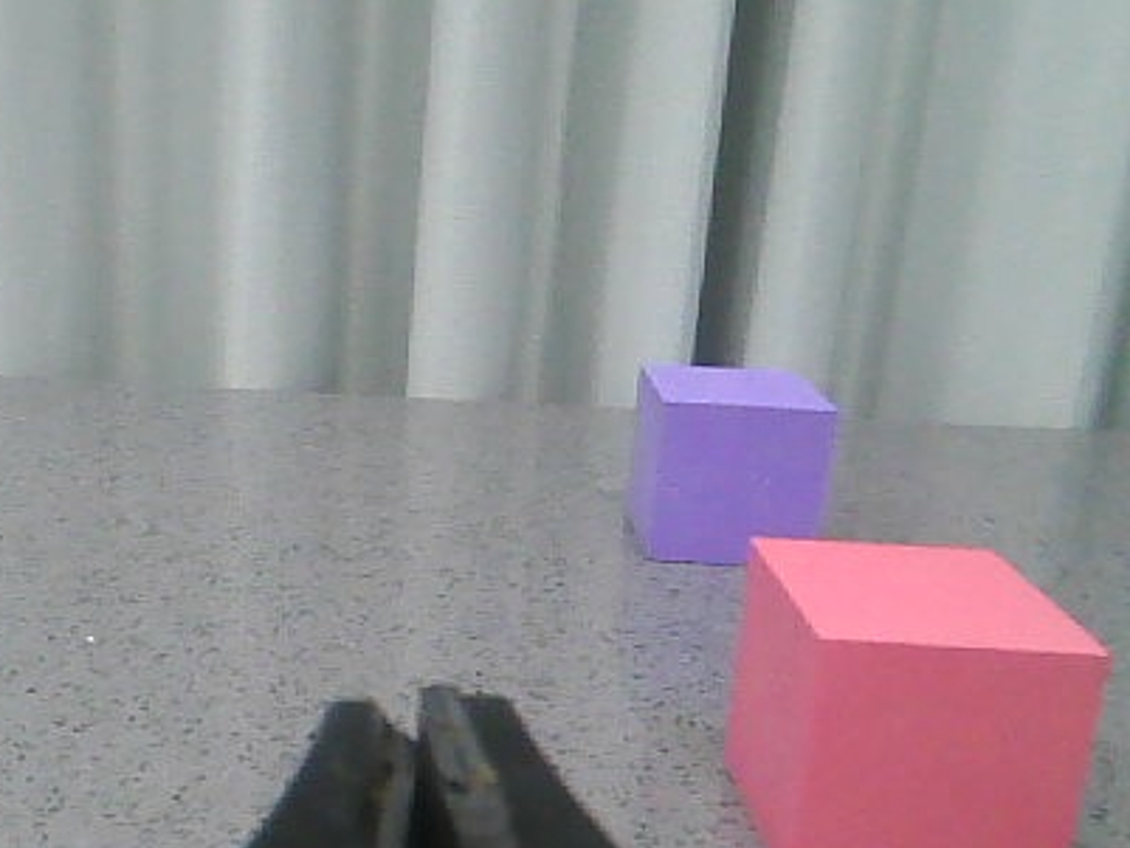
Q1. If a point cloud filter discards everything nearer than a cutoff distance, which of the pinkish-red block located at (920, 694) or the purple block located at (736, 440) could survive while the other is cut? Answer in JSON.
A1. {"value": "the purple block"}

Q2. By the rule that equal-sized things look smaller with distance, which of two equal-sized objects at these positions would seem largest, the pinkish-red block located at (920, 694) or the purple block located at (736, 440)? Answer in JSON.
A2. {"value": "the pinkish-red block"}

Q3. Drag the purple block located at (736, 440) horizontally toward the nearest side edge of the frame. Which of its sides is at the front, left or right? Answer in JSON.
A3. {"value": "right"}

